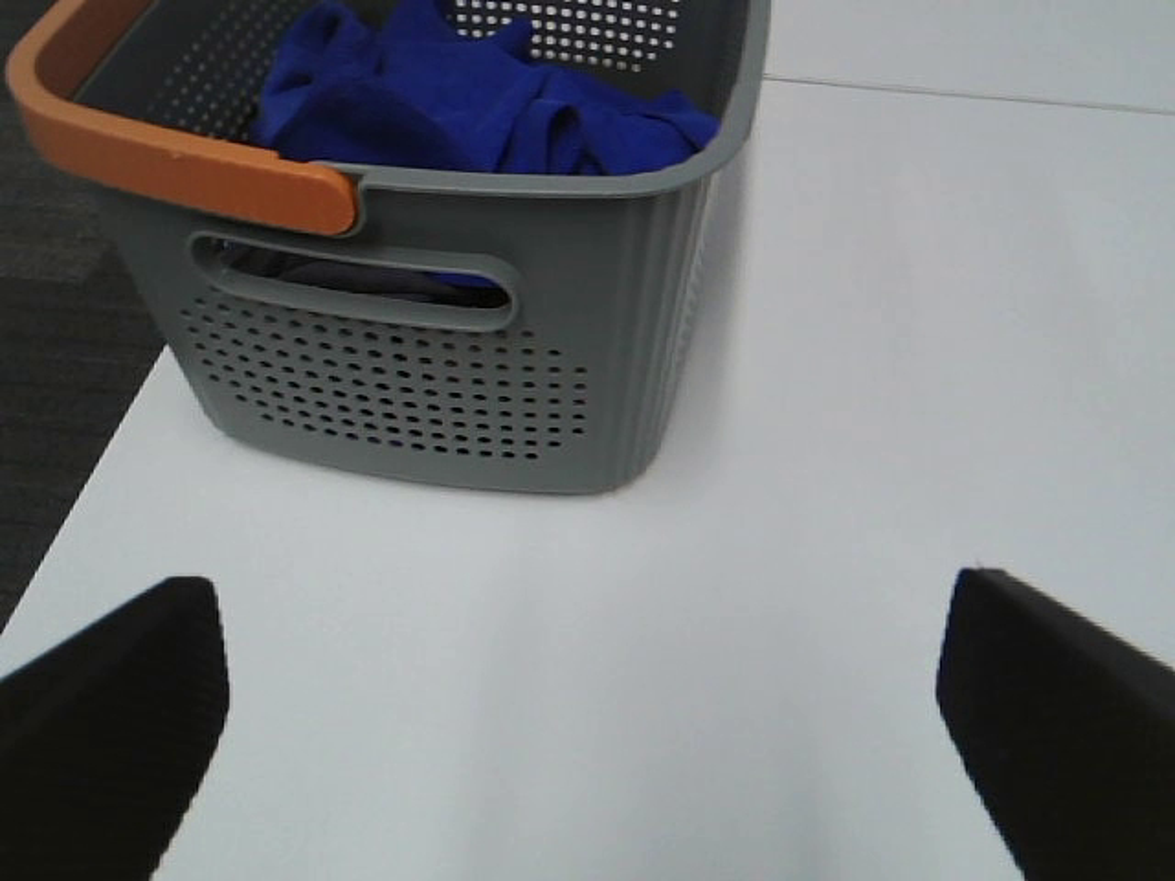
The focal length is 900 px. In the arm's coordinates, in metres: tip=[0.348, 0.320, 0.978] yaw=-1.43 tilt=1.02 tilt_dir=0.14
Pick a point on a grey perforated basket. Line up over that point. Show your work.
Grey perforated basket: at (461, 375)
Where the gripper would land: below the image
Gap right in the image: about -0.045 m
Gap up in the image: about 0.179 m
Image right, in the arm's axes = (cos(yaw), sin(yaw)) = (cos(-1.43), sin(-1.43)) = (0.140, -0.990)
Image up, in the arm's axes = (-sin(yaw), cos(yaw)) = (0.990, 0.140)
Move = gap right * image right + gap up * image up = -0.045 * (0.140, -0.990) + 0.179 * (0.990, 0.140) = (0.171, 0.070) m
Target = tip + move = (0.348, 0.320) + (0.171, 0.070) = (0.519, 0.390) m
Distance to move = sqrt(0.171^2 + 0.070^2) = 0.185 m
Lined up to begin with (within 0.02 m)? 0.185 >= 0.02, so no
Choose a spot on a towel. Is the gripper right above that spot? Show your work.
Towel: at (469, 101)
Where the gripper would land: below the image
Gap right in the image: about -0.056 m
Gap up in the image: about 0.372 m
Image right, in the arm's axes = (cos(yaw), sin(yaw)) = (cos(-1.43), sin(-1.43)) = (0.140, -0.990)
Image up, in the arm's axes = (-sin(yaw), cos(yaw)) = (0.990, 0.140)
Move = gap right * image right + gap up * image up = -0.056 * (0.140, -0.990) + 0.372 * (0.990, 0.140) = (0.360, 0.108) m
Target = tip + move = (0.348, 0.320) + (0.360, 0.108) = (0.708, 0.428) m
Distance to move = sqrt(0.360^2 + 0.108^2) = 0.376 m
Lined up (within 0.02 m)? 0.376 >= 0.02, so no
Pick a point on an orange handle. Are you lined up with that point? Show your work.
Orange handle: at (175, 156)
Where the gripper would land: below the image
Gap right in the image: about -0.126 m
Gap up in the image: about 0.188 m
Image right, in the arm's axes = (cos(yaw), sin(yaw)) = (cos(-1.43), sin(-1.43)) = (0.140, -0.990)
Image up, in the arm's axes = (-sin(yaw), cos(yaw)) = (0.990, 0.140)
Move = gap right * image right + gap up * image up = -0.126 * (0.140, -0.990) + 0.188 * (0.990, 0.140) = (0.168, 0.151) m
Target = tip + move = (0.348, 0.320) + (0.168, 0.151) = (0.516, 0.471) m
Distance to move = sqrt(0.168^2 + 0.151^2) = 0.226 m
Lined up (within 0.02 m)? 0.226 >= 0.02, so no
